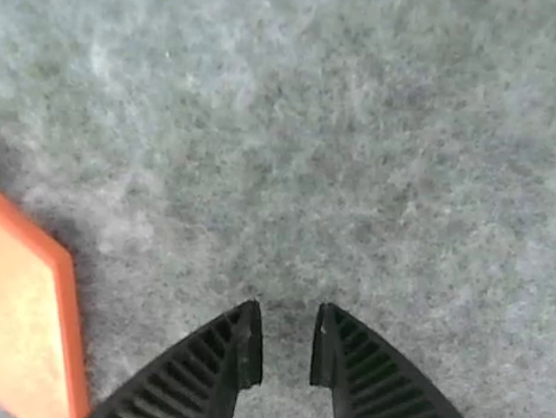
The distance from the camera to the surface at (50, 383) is 12 centimetres.
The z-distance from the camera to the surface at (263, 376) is 13 centimetres.
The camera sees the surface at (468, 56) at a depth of 11 centimetres.
